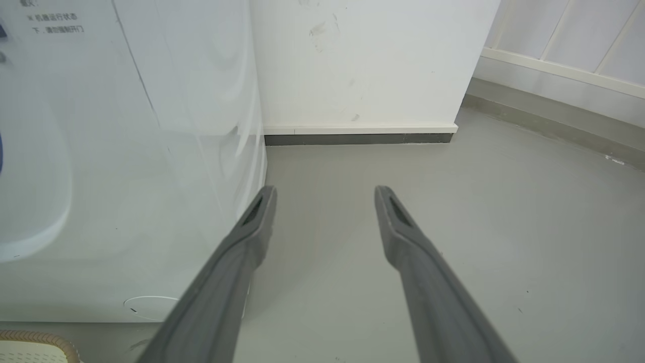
The surface at (212,99) — depth? Answer: 30.0 centimeters
Could you estimate how far the surface at (70,309) is from the camera? Answer: 36.4 centimeters
From where this photo was taken, how far away is the white wall near (352,65)? Answer: 72.8 centimeters
Between the surface at (411,103) and the surface at (231,177), which is nearer the lens? Answer: the surface at (231,177)
Length of the straight line joining the surface at (411,103) and the white wall near (352,65)? Answer: 23.9 centimeters
